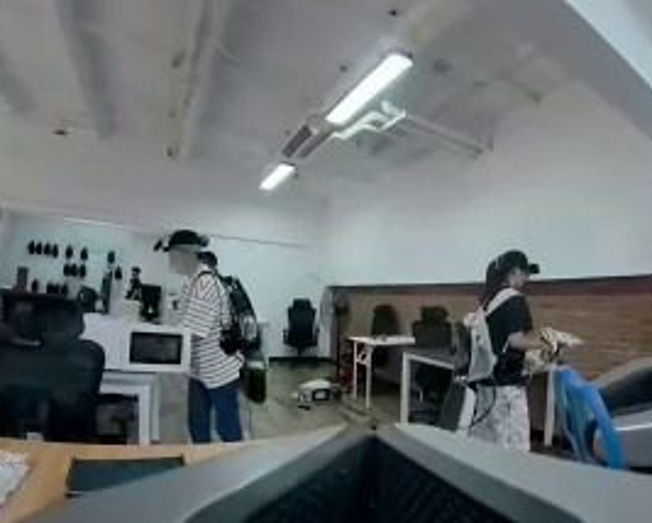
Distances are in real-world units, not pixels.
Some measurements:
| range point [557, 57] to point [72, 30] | 4.09m |
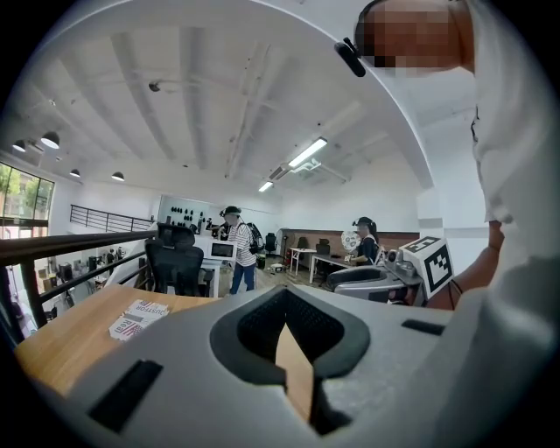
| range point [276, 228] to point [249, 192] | 2.15m |
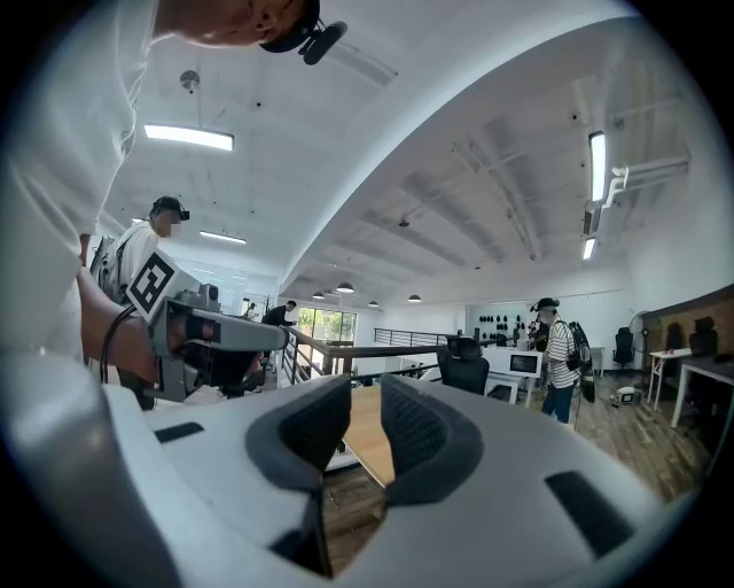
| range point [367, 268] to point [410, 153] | 5.82m |
